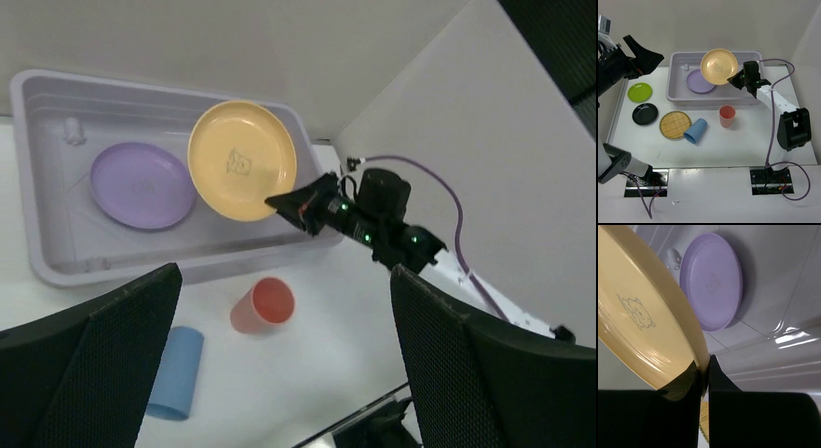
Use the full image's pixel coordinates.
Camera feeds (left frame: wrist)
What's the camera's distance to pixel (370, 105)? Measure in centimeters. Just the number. 105.9
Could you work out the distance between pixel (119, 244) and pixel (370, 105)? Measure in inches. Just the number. 30.3
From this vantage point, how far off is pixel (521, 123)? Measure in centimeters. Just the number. 75.4
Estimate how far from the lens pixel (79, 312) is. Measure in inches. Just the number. 3.6
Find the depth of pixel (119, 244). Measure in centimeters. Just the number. 66.8
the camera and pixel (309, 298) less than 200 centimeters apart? Yes
